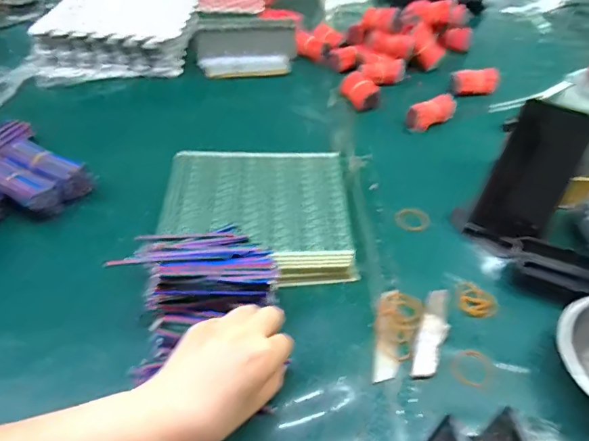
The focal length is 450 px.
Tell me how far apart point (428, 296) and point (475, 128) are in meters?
0.315

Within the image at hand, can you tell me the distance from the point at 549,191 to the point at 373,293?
8.34 inches

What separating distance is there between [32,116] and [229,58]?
312mm

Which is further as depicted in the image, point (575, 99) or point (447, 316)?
point (575, 99)

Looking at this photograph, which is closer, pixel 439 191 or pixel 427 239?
pixel 427 239

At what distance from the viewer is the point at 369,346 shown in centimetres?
40.9

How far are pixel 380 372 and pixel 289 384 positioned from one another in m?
0.080

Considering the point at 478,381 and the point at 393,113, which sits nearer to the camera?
the point at 478,381

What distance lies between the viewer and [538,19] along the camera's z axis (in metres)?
0.980

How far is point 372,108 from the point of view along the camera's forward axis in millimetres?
676

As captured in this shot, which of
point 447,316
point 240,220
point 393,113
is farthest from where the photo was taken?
point 393,113

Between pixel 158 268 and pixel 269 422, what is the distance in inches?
5.92

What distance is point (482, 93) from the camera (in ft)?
2.327

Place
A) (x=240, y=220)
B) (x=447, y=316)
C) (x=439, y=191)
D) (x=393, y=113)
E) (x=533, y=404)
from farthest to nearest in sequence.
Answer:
(x=393, y=113) → (x=439, y=191) → (x=240, y=220) → (x=447, y=316) → (x=533, y=404)

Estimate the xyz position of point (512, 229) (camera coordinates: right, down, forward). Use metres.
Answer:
(0.234, 0.010, 0.481)

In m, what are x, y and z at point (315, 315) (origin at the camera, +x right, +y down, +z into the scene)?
(0.020, 0.091, 0.429)

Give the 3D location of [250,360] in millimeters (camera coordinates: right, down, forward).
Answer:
(-29, 94, 300)

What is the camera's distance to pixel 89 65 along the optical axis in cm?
73.2

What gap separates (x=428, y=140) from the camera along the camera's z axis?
0.633 metres

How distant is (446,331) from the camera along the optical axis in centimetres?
41.6

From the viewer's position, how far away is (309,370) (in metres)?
0.391

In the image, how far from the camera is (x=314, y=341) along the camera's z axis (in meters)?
0.411

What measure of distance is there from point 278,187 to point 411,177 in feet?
0.602
